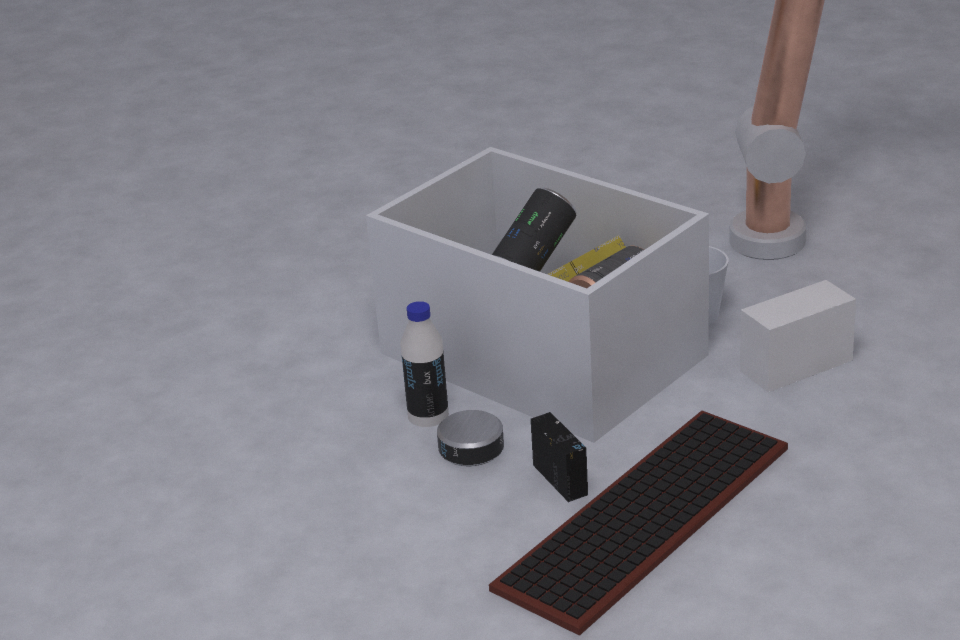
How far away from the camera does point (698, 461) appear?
84.08 inches

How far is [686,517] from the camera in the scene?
2038mm

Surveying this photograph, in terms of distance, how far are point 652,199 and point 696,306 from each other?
0.511 ft

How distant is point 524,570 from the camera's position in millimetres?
1972

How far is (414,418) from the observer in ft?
7.439

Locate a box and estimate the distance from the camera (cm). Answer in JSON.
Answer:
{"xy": [559, 456], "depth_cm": 208.8}

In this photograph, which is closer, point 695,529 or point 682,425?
point 695,529

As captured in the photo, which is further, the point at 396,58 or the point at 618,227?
the point at 396,58

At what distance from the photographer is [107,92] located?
3.333 m

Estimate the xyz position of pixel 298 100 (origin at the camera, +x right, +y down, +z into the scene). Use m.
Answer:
(-0.342, -0.414, 3.239)

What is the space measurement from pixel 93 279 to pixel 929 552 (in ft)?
4.470

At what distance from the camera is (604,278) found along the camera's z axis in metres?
2.132

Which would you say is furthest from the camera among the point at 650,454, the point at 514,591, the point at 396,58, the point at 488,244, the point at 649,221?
the point at 396,58

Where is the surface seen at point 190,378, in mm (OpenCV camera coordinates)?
(-406, 82, 2409)

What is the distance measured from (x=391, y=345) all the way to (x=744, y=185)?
0.736 metres

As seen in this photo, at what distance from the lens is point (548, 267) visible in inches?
98.33

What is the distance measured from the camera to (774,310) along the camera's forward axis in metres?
2.276

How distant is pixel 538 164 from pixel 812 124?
772 millimetres
